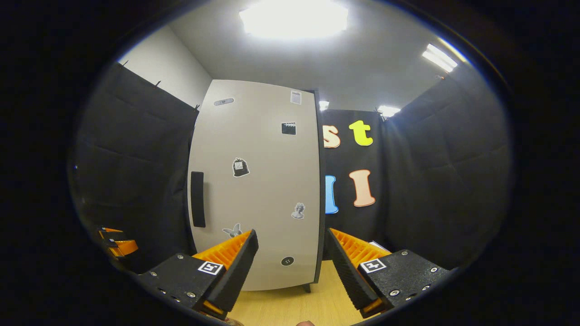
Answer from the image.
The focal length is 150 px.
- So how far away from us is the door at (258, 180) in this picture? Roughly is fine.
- 14in
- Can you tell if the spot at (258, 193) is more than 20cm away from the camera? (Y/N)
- Y
